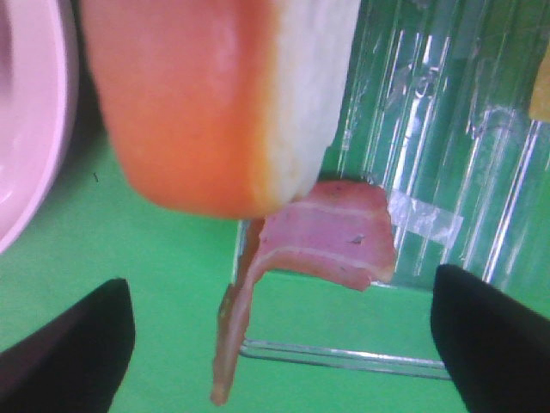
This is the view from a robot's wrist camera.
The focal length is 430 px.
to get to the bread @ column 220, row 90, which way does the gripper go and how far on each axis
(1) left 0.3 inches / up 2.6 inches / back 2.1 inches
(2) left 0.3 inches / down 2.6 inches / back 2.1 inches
1
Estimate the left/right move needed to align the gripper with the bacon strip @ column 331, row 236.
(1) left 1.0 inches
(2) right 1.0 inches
2
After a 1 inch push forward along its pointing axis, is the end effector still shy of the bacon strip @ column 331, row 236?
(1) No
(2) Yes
2
